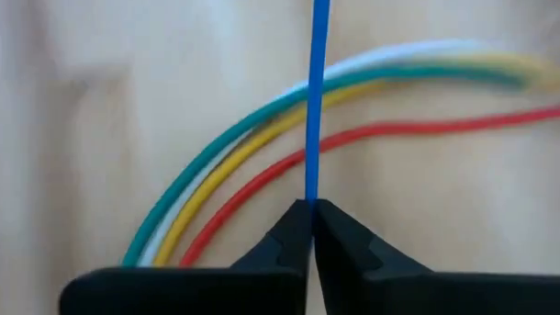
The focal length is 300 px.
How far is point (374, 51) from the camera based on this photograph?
124 mm

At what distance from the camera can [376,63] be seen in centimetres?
12.2

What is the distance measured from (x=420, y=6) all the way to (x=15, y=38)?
0.163 meters

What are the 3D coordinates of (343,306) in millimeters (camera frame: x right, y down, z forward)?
(14, 34, 66)

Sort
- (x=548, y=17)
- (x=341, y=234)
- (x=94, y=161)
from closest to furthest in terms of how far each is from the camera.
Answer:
(x=341, y=234)
(x=94, y=161)
(x=548, y=17)

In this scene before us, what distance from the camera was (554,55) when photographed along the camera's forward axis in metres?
0.128

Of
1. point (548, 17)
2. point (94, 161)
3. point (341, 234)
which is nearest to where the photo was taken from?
point (341, 234)

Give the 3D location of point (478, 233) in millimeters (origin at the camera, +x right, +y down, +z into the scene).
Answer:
(78, 30, 115)

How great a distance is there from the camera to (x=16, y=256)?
0.102 metres

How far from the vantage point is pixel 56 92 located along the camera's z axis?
11.1 cm

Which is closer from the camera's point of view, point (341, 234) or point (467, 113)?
point (341, 234)

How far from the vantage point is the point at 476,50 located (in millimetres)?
127

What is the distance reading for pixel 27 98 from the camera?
11.0cm

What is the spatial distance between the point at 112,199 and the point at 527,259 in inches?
6.31

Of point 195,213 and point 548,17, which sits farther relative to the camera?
point 548,17

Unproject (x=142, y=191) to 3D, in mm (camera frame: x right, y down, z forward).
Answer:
(-50, 12, 108)

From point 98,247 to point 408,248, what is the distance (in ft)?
0.372

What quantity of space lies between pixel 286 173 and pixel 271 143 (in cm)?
1.3

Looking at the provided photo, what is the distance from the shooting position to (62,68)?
0.371ft

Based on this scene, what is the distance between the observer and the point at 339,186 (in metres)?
0.114

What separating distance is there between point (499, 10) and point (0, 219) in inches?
8.48

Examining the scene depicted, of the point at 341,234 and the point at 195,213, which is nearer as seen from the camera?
the point at 341,234

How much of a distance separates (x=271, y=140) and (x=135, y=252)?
63 mm
